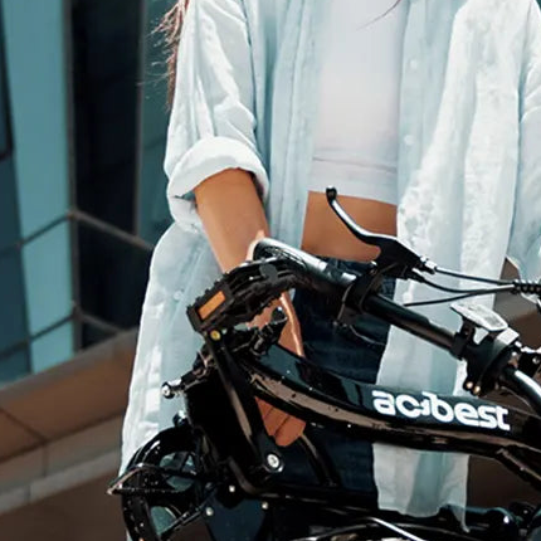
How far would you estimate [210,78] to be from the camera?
292 centimetres

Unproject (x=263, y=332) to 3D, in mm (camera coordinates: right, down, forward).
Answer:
(-9, 84, 2503)

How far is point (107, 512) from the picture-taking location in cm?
1513

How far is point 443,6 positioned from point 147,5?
1941 cm

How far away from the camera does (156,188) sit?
2100 centimetres

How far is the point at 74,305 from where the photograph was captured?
66.8ft

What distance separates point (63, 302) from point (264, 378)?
1820cm

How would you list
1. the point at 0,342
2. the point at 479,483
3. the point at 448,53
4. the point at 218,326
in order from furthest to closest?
1. the point at 0,342
2. the point at 479,483
3. the point at 448,53
4. the point at 218,326

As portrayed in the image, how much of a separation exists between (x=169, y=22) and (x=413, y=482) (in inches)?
43.7

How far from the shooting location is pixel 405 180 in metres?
2.90

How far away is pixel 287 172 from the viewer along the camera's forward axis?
2895 mm

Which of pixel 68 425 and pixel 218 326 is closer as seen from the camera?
pixel 218 326

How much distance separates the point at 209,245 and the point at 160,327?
0.49ft

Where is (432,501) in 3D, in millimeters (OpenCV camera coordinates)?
(234, 335, 2690)

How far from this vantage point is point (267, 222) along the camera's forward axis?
9.19ft

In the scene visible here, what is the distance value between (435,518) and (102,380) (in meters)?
12.1

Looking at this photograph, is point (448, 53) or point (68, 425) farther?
point (68, 425)

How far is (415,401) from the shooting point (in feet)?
8.34

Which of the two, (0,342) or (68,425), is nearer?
(68,425)

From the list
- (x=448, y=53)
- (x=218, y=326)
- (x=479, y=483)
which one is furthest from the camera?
(x=479, y=483)

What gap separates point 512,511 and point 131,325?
17.6 meters

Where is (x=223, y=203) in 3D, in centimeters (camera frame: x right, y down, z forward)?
(-7, -10, 277)

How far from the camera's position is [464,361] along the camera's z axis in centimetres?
267
